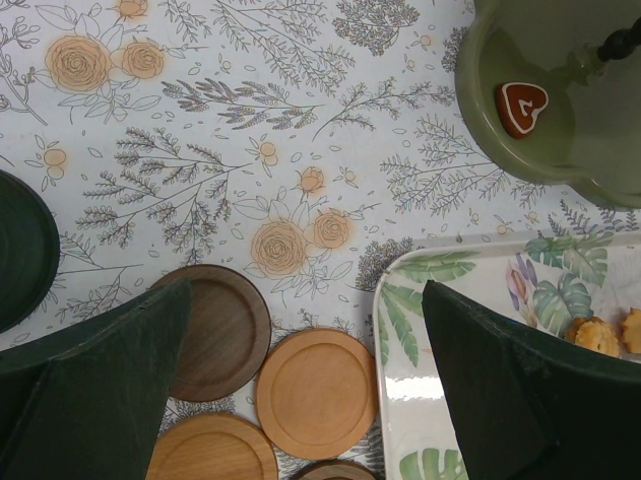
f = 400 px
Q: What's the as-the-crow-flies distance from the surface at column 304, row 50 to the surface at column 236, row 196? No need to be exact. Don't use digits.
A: Twelve centimetres
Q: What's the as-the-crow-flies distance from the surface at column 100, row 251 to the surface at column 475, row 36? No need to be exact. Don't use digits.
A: Thirty-three centimetres
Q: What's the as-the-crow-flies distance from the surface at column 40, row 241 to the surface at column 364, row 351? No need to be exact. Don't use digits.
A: Twenty-two centimetres
